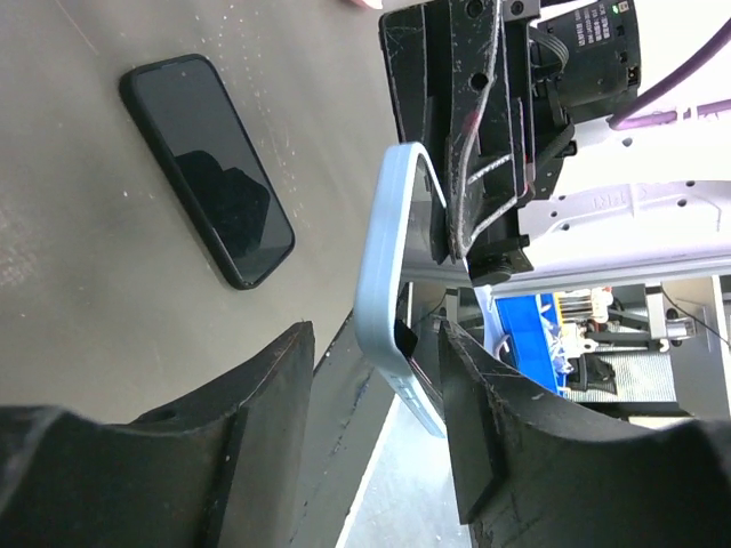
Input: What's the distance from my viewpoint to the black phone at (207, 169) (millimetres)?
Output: 286 millimetres
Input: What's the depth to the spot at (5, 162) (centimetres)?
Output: 19.6 centimetres
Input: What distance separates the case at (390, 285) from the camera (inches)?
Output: 5.1 inches
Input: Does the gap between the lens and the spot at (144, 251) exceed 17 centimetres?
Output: yep
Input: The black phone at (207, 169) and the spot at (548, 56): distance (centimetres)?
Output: 22.0 centimetres
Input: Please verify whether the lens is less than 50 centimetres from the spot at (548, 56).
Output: yep
